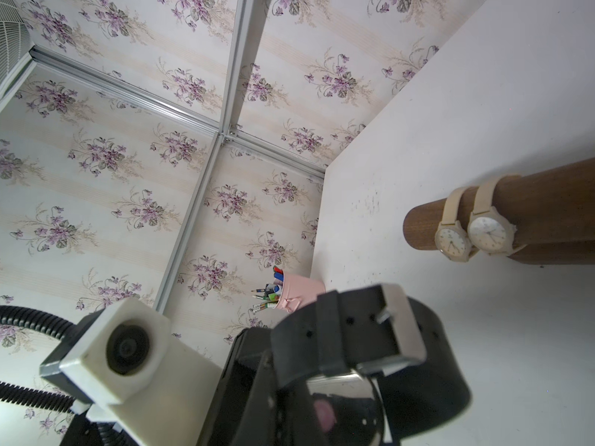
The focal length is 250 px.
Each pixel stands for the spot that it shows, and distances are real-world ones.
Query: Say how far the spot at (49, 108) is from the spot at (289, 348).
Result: Close to 98.5 centimetres.
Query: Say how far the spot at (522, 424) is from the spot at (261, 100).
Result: Close to 76.3 centimetres.
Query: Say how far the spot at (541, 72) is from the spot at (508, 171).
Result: Close to 11.6 centimetres.
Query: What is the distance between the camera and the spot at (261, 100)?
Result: I'd say 72.4 centimetres.
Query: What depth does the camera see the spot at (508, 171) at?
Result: The camera is 31.9 centimetres from the spot at (508, 171).
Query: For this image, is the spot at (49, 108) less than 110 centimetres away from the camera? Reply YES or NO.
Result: YES
